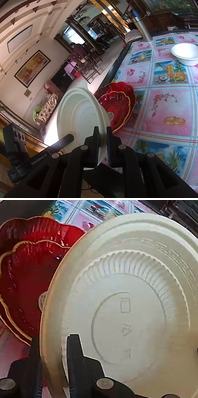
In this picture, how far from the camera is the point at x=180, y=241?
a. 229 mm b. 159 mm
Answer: b
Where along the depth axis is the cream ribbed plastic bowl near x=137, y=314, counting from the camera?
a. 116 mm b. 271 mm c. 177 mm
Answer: c
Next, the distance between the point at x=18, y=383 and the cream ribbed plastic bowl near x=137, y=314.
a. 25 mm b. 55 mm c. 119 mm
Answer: c
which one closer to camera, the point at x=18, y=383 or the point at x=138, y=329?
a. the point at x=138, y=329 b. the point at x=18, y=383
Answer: b
